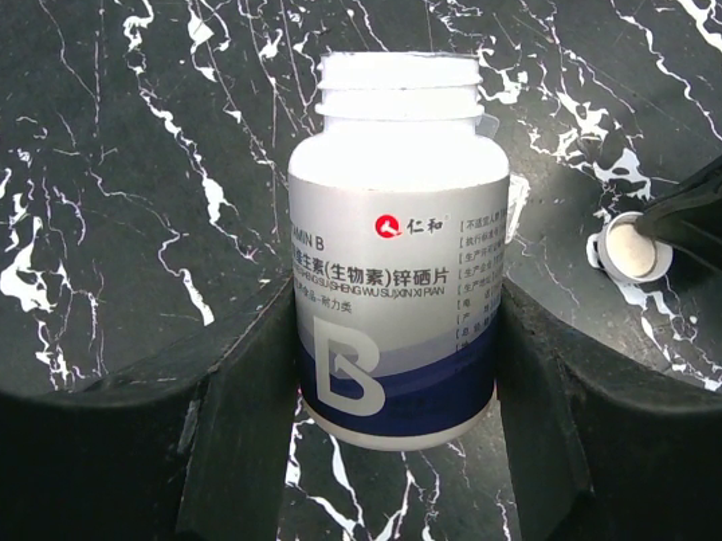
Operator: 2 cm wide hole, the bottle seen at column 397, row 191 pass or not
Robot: Nope.
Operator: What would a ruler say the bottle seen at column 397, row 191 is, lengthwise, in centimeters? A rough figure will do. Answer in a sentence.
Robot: In real life, the bottle seen at column 397, row 191 is about 8 cm long.
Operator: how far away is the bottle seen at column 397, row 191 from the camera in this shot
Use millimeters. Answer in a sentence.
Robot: The camera sees the bottle seen at column 397, row 191 at a depth of 100 mm.
